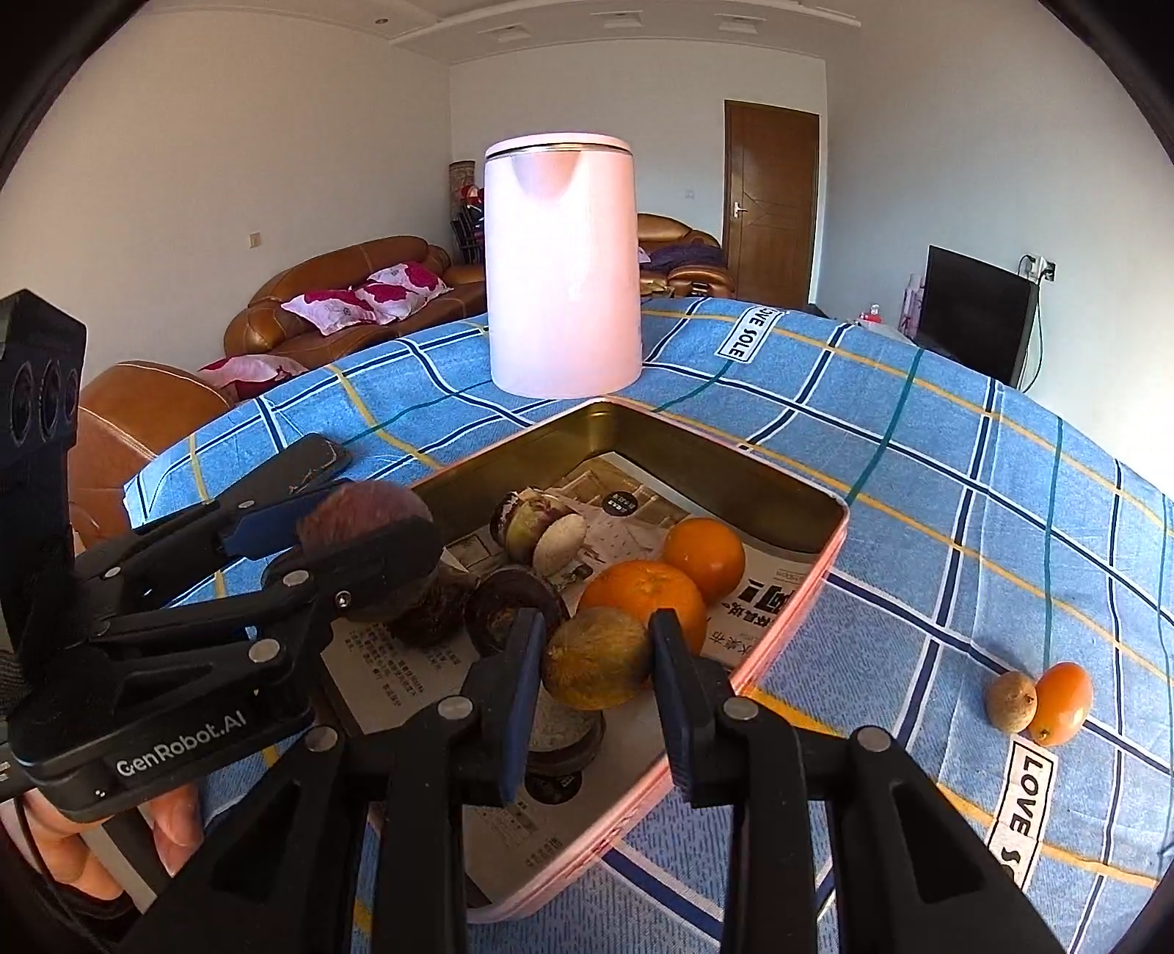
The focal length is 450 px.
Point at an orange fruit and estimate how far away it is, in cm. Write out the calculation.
Pixel: (642, 588)
Edge pixels: (595, 577), (706, 619)
Size in the image = sqrt((706 - 595)^2 + (619 - 577)^2) = 119 px
Actual size ≈ 4.1 cm
Distance from the camera = focal length * actual size / size in the image = 450 * 4.1 / 119 = 15.5 cm
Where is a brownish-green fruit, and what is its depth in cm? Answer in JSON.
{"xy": [596, 664], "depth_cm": 10.3}
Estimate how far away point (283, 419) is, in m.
0.310
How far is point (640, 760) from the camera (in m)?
0.132
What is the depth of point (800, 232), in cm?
331.7
